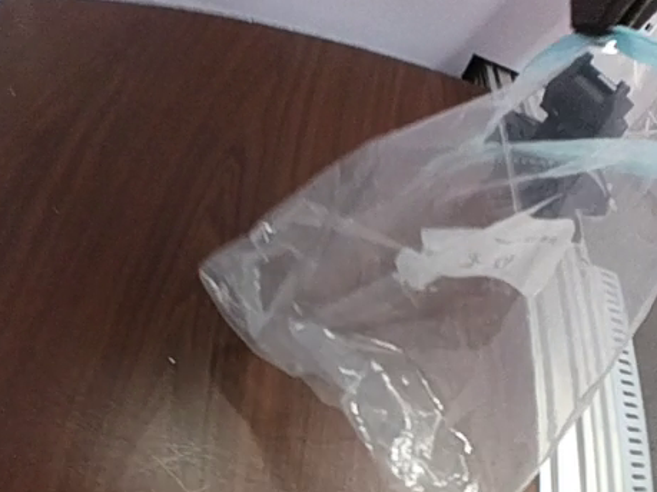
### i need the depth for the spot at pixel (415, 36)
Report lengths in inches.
Roughly 24 inches

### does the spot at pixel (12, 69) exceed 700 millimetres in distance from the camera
Nope

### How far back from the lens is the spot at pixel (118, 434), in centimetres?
Roughly 27 centimetres

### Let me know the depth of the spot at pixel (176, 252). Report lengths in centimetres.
Roughly 35 centimetres

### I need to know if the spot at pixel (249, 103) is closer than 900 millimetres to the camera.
Yep

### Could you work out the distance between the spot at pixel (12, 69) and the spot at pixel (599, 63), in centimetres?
Roughly 55 centimetres

